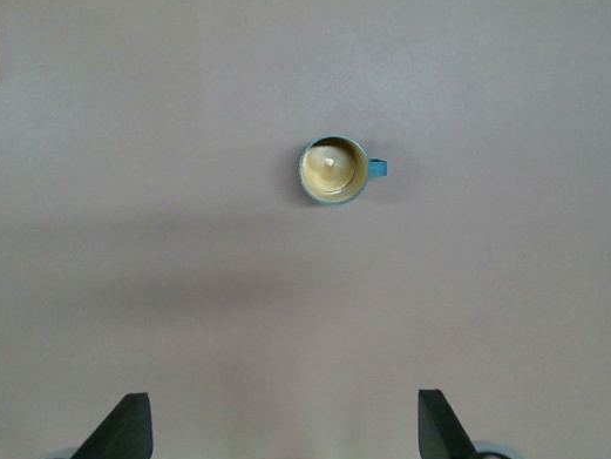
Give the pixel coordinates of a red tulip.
No red tulip visible
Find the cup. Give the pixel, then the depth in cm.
(x=332, y=171), 61.6 centimeters
